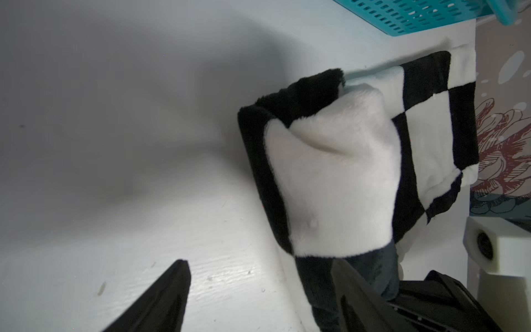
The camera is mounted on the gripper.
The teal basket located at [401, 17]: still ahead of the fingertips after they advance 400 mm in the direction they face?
no

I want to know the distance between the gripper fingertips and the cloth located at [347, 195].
59 mm from the fingertips.

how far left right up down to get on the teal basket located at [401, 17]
Translate 163 mm right and 132 mm up.

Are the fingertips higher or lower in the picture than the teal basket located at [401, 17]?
In the picture, the fingertips appear lower than the teal basket located at [401, 17].

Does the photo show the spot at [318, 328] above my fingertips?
No.

